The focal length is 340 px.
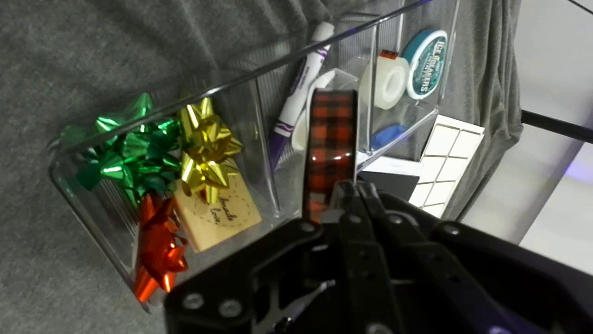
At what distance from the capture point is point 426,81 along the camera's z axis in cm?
40.3

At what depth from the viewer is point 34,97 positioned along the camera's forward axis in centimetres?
17.1

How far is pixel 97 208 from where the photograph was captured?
0.21 metres

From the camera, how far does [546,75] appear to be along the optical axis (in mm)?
732

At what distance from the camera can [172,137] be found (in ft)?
0.67

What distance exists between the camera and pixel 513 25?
1.747ft

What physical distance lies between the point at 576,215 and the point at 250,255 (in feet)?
2.79

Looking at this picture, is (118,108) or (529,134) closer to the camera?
(118,108)

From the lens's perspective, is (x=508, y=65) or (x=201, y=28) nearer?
(x=201, y=28)

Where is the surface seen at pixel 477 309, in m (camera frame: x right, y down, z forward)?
(0.040, 0.031, 0.076)

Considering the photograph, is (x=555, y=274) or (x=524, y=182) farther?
(x=524, y=182)

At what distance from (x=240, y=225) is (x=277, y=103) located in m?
0.10

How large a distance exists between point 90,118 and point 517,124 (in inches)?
30.36

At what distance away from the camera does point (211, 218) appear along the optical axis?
0.699ft

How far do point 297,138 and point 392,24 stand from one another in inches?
6.10

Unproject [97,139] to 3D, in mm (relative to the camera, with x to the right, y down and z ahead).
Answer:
(-101, -15, 173)

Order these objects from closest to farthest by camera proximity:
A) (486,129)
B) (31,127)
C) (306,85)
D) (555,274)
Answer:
(555,274) < (31,127) < (306,85) < (486,129)

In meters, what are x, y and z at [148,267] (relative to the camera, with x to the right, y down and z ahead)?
(-0.083, 0.055, 0.190)

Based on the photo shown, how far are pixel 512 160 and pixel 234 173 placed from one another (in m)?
0.79

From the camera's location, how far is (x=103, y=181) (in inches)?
8.11

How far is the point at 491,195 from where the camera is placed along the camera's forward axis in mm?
803

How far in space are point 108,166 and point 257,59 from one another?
0.405 ft

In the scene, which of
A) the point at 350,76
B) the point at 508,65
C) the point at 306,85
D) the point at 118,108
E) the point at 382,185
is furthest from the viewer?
the point at 508,65
